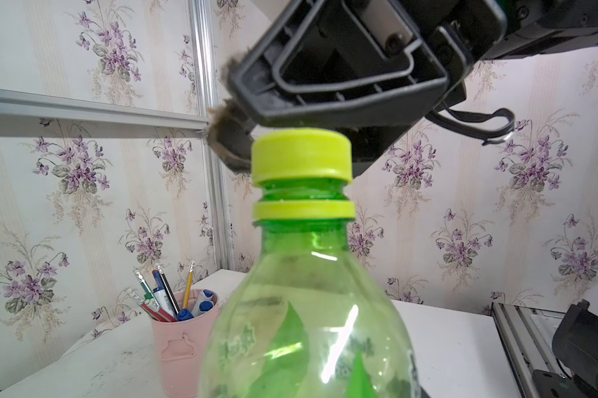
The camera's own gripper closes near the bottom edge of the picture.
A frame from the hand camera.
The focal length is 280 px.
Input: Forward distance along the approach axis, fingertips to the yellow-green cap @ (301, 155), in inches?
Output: Roughly 0.4 in.
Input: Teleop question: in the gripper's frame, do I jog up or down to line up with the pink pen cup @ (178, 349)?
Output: Move the gripper down.
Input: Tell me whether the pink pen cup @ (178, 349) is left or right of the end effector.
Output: Left for the pink pen cup @ (178, 349).
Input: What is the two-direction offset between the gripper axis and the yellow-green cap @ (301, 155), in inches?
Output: Shift 0.2 in left and 2.9 in up.
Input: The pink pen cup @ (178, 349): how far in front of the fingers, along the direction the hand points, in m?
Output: Still 0.205 m.
